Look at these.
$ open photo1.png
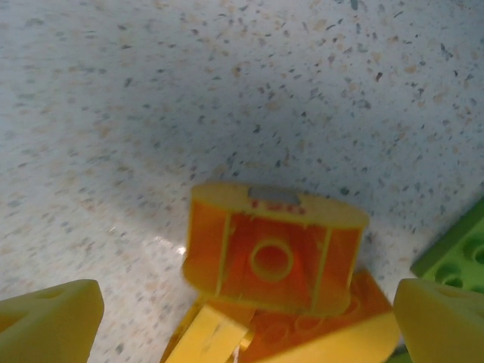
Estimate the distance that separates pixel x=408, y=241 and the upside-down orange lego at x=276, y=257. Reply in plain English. Roughly 2.8 inches.
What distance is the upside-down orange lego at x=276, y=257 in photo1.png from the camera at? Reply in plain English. Its depth is about 3.7 inches.
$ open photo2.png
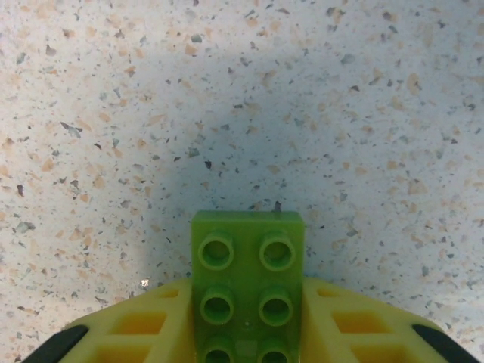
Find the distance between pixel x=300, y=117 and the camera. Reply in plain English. That's 3.3 inches.
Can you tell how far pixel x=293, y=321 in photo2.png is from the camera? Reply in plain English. The depth is 3.3 inches.
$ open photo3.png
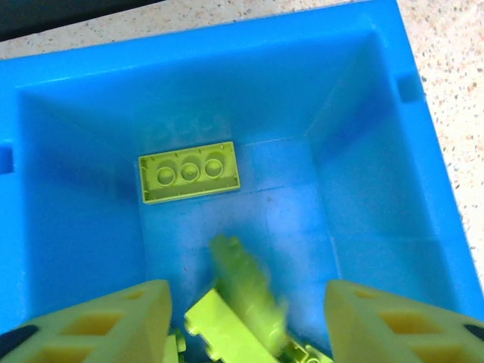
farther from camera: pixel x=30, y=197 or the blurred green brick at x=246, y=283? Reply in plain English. The blurred green brick at x=246, y=283 sits farther back.
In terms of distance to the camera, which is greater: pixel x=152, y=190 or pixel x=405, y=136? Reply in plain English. Pixel x=152, y=190 lies farther out.
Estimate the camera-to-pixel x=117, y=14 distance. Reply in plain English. It's about 9.2 inches away.
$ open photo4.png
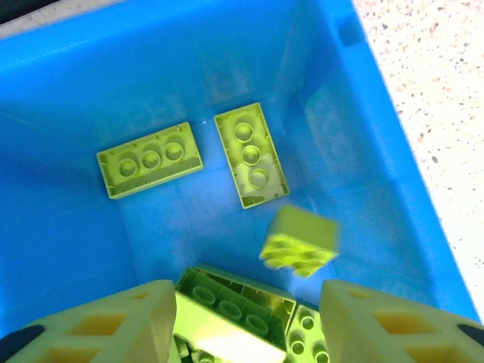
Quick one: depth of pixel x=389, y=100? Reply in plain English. Roughly 3.9 inches.
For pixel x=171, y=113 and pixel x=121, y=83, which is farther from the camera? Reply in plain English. Pixel x=171, y=113, it's more distant.
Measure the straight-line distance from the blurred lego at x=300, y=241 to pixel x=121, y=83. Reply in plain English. Straight line: 4.2 inches.
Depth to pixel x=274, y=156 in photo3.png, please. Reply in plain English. 8.2 inches.
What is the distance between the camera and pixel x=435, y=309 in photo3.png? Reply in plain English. Roughly 2.7 inches.
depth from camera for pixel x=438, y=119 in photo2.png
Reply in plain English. I'd say 3.3 inches.
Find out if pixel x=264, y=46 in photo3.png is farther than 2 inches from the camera Yep
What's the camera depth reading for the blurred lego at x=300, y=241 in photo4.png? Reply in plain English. It's roughly 5.5 inches from the lens.
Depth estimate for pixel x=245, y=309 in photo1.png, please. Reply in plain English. Close to 4.5 inches.
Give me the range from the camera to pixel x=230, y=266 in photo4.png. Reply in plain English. Somewhere near 7.8 inches.
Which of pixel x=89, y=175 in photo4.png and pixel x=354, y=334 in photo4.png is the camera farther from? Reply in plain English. That's pixel x=89, y=175 in photo4.png.
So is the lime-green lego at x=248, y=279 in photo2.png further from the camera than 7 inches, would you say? Nope
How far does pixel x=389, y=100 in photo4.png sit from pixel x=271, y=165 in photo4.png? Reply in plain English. Somewhere around 4.1 inches.
